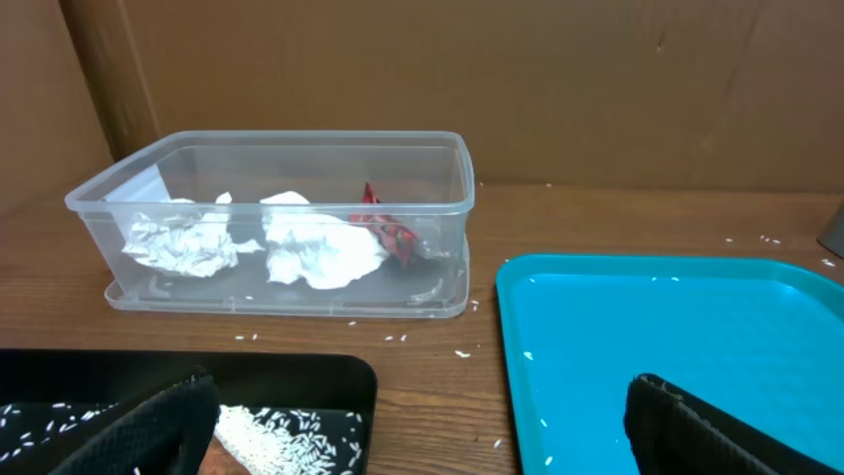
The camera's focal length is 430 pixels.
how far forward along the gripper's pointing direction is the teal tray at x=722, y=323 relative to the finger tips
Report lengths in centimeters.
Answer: Approx. 21.3 centimeters.
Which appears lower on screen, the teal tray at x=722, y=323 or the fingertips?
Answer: The fingertips.
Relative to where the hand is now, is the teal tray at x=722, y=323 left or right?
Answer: Right.
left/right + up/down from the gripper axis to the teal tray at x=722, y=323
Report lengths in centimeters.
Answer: Right: 24.7 centimeters, then down: 14.5 centimeters.
